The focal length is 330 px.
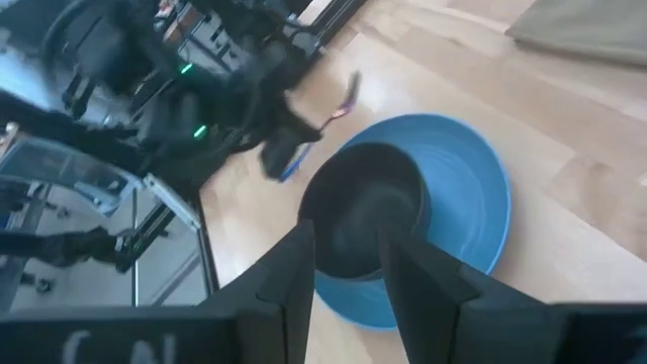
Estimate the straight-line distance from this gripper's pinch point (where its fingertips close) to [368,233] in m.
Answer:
0.265

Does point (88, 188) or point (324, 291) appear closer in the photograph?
point (324, 291)

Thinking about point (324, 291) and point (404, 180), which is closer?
point (404, 180)

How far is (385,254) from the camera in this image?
3.88 inches

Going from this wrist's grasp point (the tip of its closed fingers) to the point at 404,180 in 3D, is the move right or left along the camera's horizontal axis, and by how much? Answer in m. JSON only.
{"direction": "right", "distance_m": 0.075}

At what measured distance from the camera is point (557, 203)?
0.298 meters

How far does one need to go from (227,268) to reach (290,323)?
0.533 m

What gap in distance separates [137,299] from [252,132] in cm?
262.2

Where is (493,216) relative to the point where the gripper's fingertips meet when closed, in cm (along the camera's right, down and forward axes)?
(15.0, 1.3, 20.0)

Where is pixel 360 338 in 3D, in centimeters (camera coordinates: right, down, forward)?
(4.0, 17.0, 36.0)

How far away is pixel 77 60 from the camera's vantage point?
31.3 cm

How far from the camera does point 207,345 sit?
0.036 m

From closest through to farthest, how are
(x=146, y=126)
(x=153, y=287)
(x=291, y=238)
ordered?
(x=291, y=238) < (x=146, y=126) < (x=153, y=287)

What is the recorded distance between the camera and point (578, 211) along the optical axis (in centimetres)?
28.5

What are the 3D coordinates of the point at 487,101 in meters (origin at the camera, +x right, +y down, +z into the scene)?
(0.193, -0.096, 0.384)

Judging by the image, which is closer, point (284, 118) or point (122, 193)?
point (284, 118)

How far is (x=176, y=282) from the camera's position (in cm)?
222.4

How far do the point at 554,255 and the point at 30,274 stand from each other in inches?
182.04

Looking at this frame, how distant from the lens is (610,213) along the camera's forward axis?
0.890 feet

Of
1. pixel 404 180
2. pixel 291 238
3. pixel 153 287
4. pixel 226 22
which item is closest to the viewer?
pixel 291 238

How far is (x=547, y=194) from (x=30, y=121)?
2.358 feet

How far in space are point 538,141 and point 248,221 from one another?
0.443 meters

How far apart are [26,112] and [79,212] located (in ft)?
9.728

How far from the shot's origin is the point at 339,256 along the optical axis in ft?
1.169

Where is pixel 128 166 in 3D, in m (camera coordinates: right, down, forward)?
(-0.381, -0.033, 0.638)

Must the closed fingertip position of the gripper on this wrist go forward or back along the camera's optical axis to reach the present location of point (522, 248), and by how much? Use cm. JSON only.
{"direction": "forward", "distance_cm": 19.2}

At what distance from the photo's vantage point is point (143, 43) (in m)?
0.294
